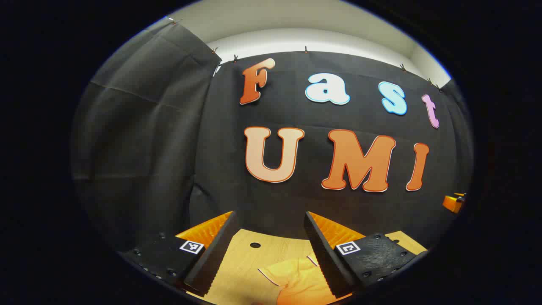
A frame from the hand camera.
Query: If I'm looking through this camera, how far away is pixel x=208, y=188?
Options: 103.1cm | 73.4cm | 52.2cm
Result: 73.4cm
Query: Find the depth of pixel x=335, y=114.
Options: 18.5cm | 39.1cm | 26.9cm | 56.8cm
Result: 56.8cm
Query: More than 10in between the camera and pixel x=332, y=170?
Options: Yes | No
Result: Yes
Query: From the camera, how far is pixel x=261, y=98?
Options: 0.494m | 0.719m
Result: 0.719m
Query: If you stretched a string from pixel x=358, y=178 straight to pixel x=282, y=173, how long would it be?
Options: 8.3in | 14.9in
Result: 14.9in
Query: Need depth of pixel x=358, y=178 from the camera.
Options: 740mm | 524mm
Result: 524mm
